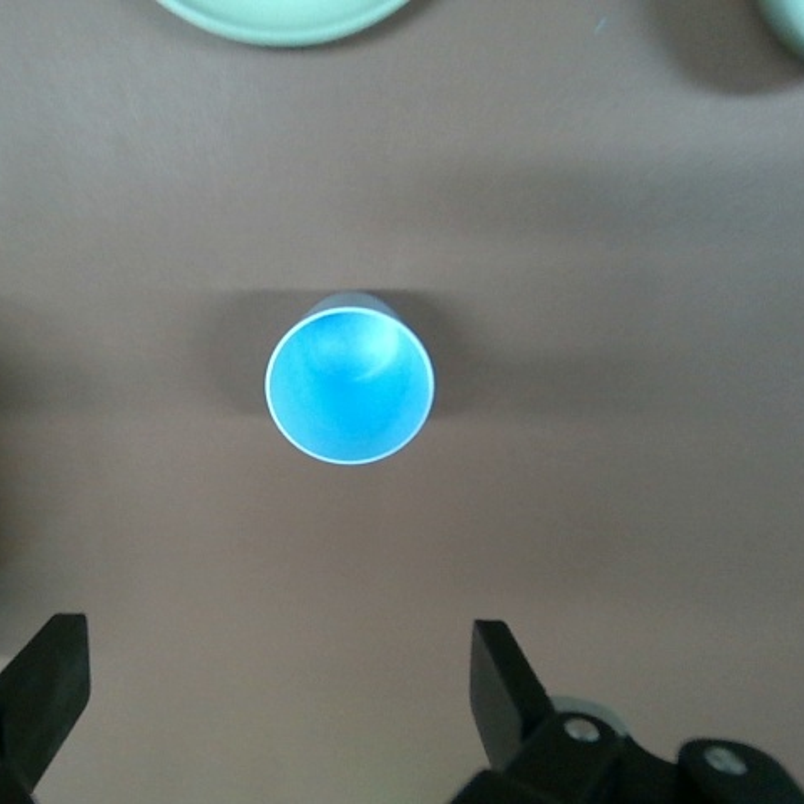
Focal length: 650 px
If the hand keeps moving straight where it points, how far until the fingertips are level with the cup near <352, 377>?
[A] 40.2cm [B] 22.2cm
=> B
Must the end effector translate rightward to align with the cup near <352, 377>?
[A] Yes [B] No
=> A
